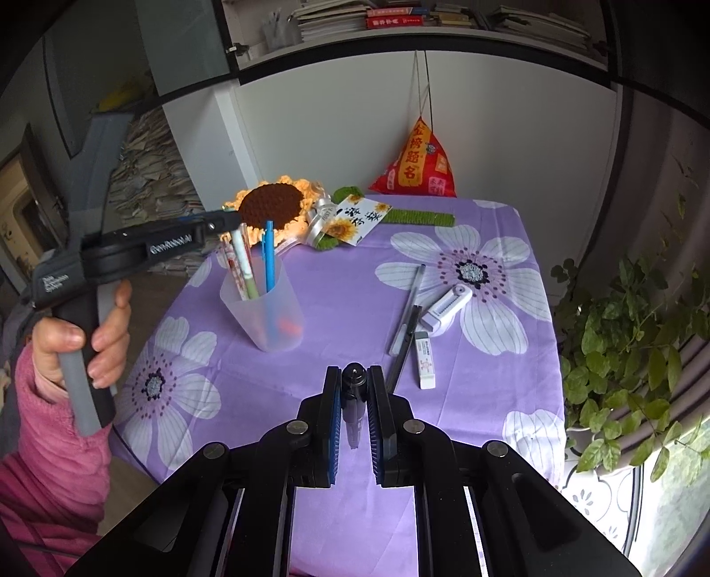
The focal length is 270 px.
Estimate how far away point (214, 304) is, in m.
0.397
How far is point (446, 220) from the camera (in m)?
0.424
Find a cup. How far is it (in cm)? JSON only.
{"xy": [272, 319], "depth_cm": 27.5}
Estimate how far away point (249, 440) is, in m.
0.249
